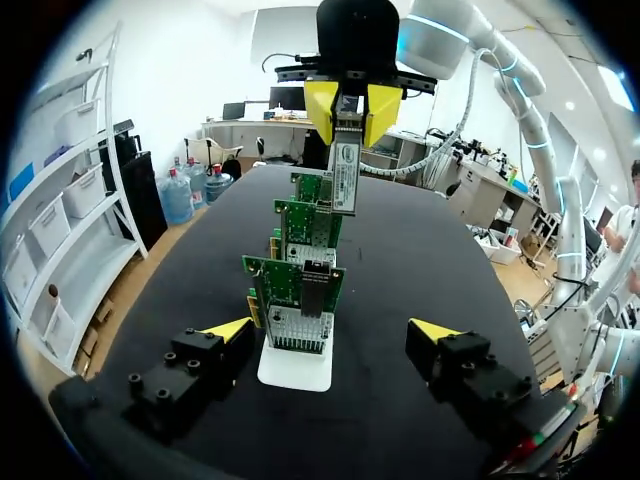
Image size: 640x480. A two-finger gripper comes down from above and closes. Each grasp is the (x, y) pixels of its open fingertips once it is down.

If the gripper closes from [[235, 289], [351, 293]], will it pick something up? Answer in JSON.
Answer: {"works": true}

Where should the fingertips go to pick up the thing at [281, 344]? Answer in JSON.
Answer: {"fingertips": [[241, 304], [350, 284]]}

